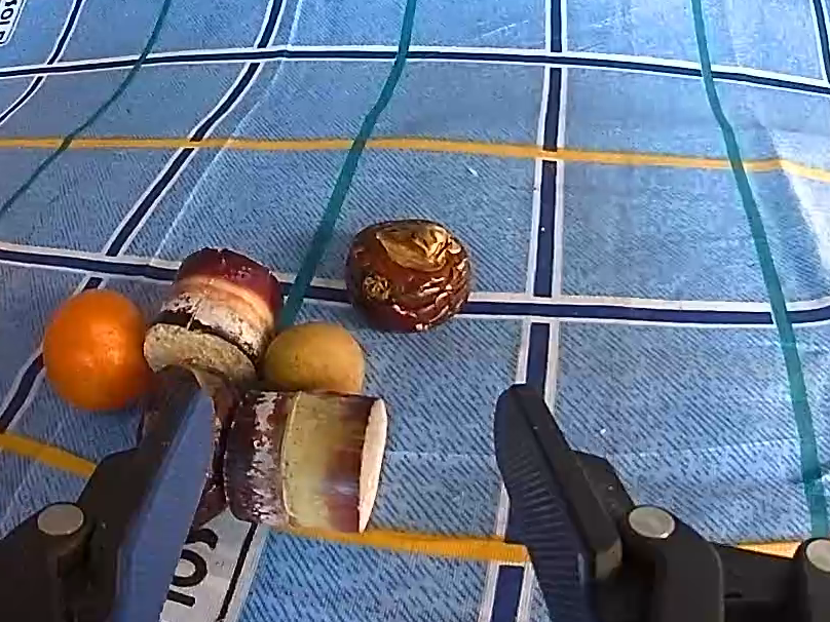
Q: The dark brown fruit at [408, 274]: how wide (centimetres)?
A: Roughly 4 centimetres.
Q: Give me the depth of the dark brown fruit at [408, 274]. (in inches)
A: The dark brown fruit at [408, 274] sits about 7 inches away.
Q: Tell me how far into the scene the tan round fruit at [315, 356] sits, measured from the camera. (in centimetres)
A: The camera is 16 centimetres from the tan round fruit at [315, 356].
